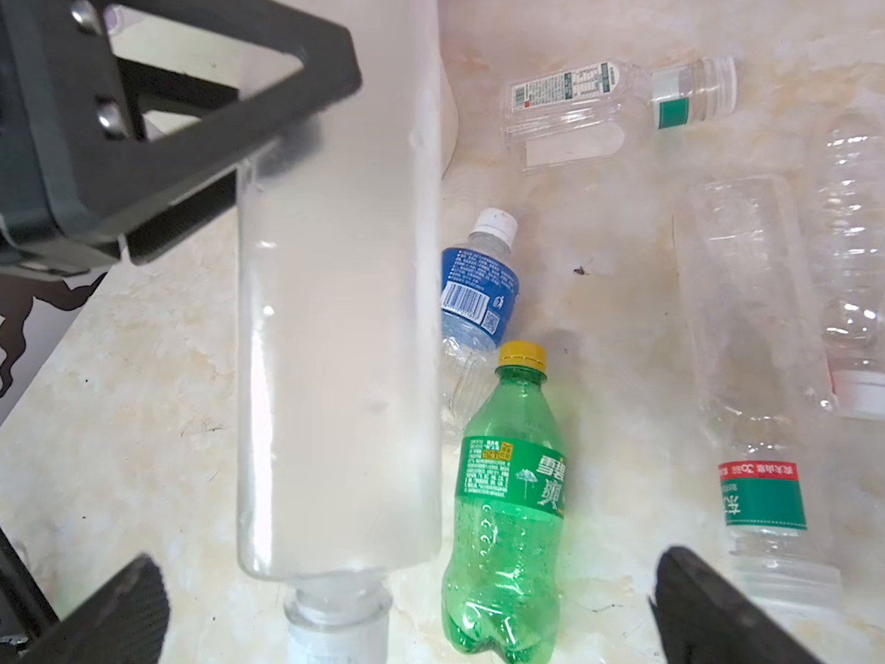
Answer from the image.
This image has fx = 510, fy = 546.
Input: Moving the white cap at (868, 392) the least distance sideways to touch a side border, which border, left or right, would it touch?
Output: right
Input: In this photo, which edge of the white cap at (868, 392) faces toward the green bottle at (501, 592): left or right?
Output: left
